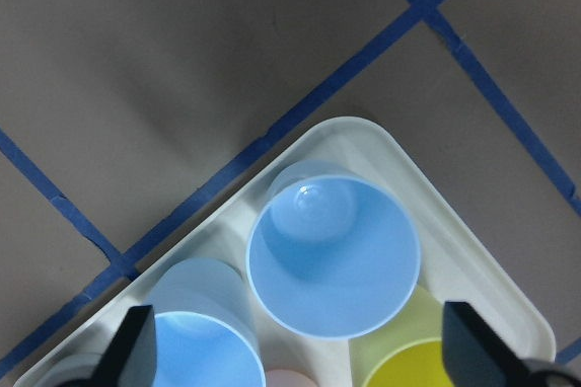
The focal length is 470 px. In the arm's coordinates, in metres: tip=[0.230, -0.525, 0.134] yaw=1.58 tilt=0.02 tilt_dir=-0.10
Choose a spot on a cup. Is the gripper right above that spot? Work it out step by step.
Cup: at (208, 346)
Spot straight below the gripper: (282, 213)
Error right in the picture ~ -0.045 m
Error up in the picture ~ -0.074 m
Picture right, in the arm's axes = (cos(yaw), sin(yaw)) = (cos(1.58), sin(1.58)) = (-0.009, 1.000)
Picture up, in the arm's axes = (-sin(yaw), cos(yaw)) = (-1.000, -0.009)
Move = error right * picture right + error up * picture up = -0.045 * (-0.009, 1.000) + (-0.074) * (-1.000, -0.009) = (0.074, -0.044) m
New position = tip + move = (0.230, -0.525) + (0.074, -0.044) = (0.304, -0.569) m
Distance to move = sqrt(0.074**2 + (-0.044)**2) = 0.086 m
Lined up (within 0.02 m)? 0.086 >= 0.02, so no
